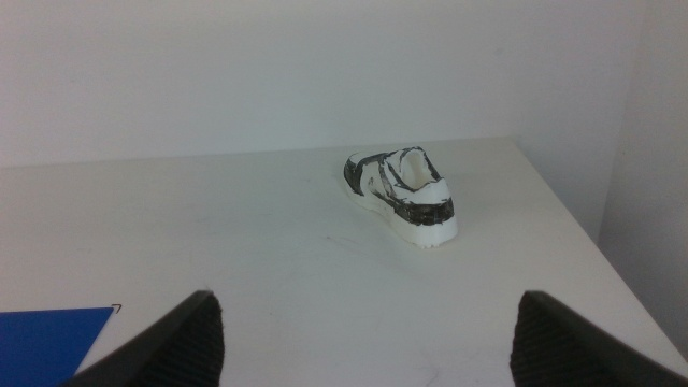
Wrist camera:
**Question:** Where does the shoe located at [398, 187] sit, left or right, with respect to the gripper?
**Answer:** Right.

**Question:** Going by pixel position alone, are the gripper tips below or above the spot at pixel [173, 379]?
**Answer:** Above.

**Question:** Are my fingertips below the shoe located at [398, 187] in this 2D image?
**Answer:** Yes.

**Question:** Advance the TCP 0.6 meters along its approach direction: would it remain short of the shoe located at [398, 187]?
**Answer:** No.

